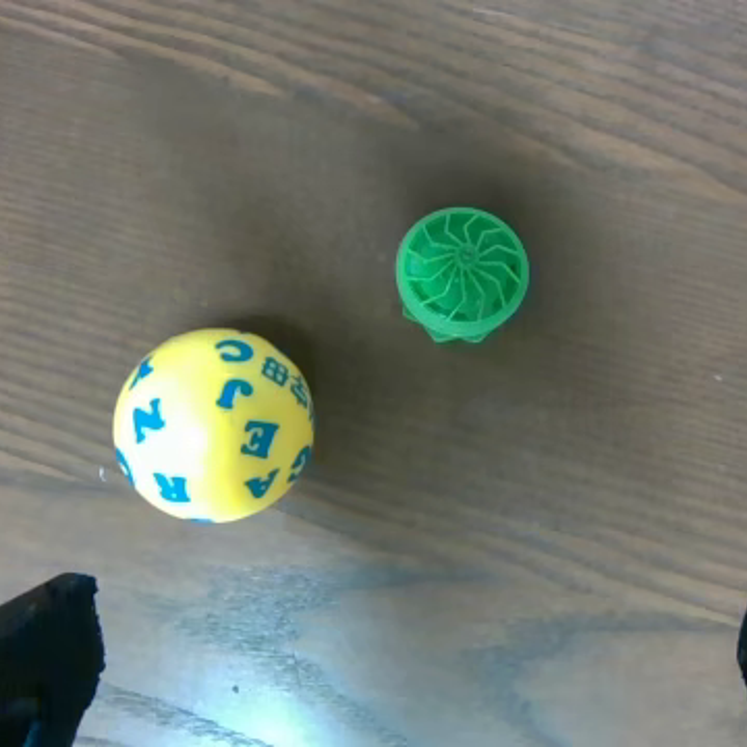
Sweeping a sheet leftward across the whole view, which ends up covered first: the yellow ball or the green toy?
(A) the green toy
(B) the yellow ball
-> A
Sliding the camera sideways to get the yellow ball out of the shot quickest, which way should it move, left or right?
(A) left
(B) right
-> B
